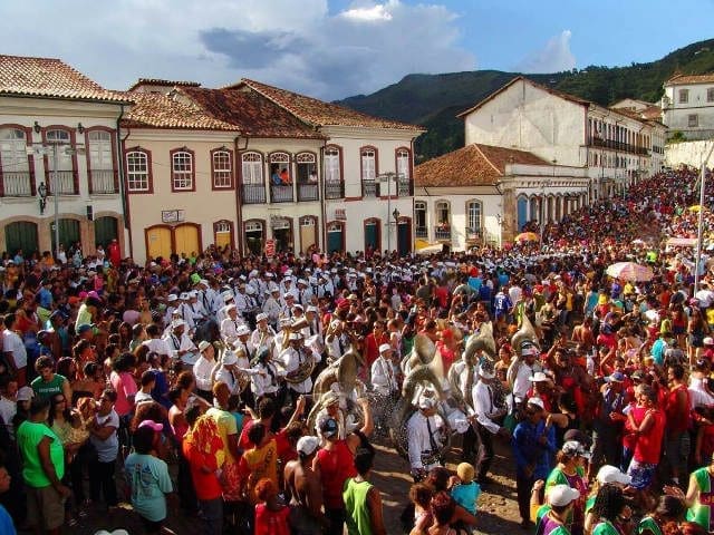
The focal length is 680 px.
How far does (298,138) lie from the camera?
94.9ft

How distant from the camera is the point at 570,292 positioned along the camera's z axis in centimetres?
1525

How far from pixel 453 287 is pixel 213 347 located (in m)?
8.60

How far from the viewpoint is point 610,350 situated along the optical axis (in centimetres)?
1024

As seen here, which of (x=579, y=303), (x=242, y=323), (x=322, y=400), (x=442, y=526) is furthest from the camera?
(x=579, y=303)

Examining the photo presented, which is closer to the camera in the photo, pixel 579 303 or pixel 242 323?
pixel 242 323

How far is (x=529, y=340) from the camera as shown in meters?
8.89

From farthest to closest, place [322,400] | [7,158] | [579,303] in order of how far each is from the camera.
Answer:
1. [7,158]
2. [579,303]
3. [322,400]

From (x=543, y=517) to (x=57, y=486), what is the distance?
3.94m

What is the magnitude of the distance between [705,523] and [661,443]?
1.73 meters

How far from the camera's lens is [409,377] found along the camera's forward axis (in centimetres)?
743

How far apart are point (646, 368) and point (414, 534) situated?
5053mm

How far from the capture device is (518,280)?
52.6ft

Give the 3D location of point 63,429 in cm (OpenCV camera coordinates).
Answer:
(-272, 150, 626)

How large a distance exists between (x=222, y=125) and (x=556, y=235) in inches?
774

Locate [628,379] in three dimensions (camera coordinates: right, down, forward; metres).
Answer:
(3.27, 1.35, 8.13)

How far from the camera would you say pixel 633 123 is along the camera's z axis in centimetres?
6016

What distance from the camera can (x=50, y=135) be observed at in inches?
848

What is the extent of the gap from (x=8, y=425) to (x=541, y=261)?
18.0 m

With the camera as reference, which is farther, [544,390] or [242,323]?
[242,323]

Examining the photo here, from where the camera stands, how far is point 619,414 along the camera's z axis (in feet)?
25.4

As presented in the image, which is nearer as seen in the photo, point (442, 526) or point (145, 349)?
point (442, 526)

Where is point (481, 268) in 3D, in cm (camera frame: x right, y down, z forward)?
(347, 2, 1888)
